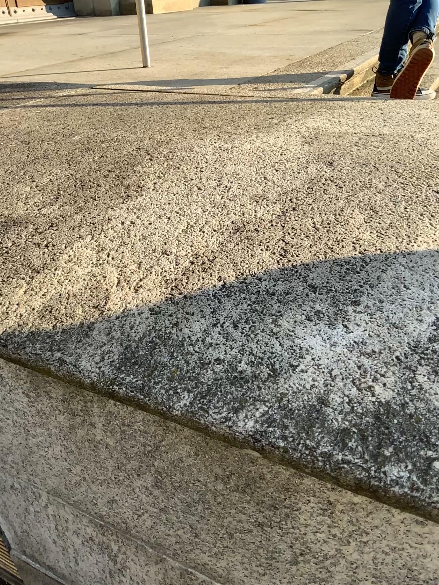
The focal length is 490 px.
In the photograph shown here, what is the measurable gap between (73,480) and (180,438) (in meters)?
0.38

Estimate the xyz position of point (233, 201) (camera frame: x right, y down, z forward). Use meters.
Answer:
(0.03, -0.15, 0.85)

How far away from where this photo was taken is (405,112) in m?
1.35

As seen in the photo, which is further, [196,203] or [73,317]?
[196,203]

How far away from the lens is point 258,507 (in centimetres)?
69

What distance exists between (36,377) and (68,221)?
27cm

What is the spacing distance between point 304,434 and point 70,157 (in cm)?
91

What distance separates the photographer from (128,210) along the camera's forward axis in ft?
2.78

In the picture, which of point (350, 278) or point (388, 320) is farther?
point (350, 278)

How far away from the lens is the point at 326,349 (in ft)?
1.68

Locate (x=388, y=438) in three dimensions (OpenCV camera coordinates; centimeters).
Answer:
(15, 13, 42)

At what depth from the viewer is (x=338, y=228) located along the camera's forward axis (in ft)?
2.42

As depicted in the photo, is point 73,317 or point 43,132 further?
point 43,132

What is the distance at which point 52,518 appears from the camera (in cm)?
111

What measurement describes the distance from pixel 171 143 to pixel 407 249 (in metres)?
0.68

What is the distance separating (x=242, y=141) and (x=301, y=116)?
305mm

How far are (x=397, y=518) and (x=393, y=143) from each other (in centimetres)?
79

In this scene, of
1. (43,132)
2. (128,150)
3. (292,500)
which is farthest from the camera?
(43,132)

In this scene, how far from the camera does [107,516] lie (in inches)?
37.8

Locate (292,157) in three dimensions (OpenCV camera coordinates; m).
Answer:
(0.16, -0.27, 1.02)

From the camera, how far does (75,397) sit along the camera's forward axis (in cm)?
78

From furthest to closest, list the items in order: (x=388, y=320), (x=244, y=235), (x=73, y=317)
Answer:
(x=244, y=235)
(x=73, y=317)
(x=388, y=320)

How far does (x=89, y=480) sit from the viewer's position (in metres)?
0.92
